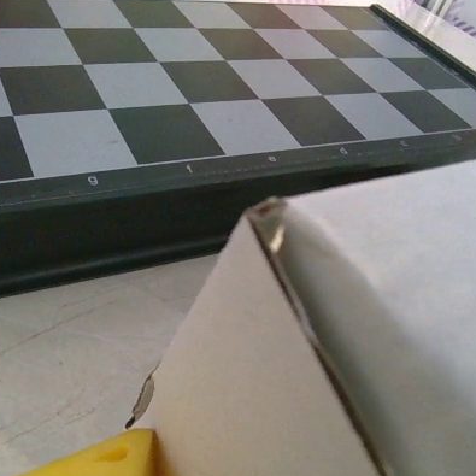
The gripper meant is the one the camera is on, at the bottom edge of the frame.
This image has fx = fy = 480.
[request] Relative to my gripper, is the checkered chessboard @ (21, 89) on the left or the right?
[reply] left
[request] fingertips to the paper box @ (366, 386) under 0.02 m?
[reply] No
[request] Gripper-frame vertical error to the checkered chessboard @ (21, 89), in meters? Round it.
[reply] up: 0.06
